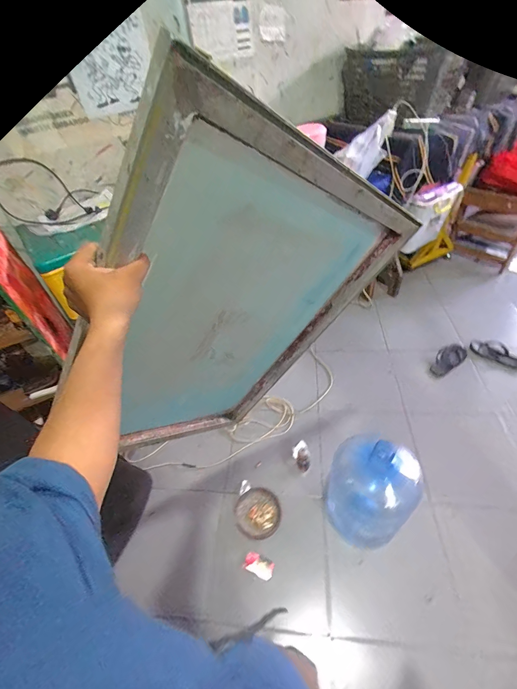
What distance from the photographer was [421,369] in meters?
1.639

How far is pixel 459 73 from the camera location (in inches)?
62.29

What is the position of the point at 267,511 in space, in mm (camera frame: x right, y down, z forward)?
(33, 635, 1178)

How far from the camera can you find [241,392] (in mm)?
812

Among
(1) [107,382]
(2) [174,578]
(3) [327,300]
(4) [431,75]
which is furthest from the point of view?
(4) [431,75]

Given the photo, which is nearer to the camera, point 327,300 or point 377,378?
point 327,300

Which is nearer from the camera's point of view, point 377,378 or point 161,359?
point 161,359

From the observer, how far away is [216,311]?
1.682 feet

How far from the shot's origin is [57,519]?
10.72 inches

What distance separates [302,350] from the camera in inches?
29.58

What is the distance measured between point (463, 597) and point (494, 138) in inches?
89.01

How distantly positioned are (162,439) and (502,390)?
159.2 cm

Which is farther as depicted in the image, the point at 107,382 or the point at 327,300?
the point at 327,300

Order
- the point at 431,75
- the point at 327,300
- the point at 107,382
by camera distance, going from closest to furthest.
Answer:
the point at 107,382
the point at 327,300
the point at 431,75

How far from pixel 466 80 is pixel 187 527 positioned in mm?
2528

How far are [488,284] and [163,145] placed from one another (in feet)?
8.039

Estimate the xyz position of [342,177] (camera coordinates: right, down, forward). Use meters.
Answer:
(0.107, -0.213, 0.394)

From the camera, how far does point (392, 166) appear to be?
4.888 ft

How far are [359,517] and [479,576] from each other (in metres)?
0.385

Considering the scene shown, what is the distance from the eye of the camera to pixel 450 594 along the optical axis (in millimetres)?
958

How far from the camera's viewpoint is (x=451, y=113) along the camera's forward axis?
1679 mm

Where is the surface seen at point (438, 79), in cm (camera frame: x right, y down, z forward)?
(90.2, -132.5, 154.8)

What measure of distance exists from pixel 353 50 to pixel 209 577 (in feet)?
8.276
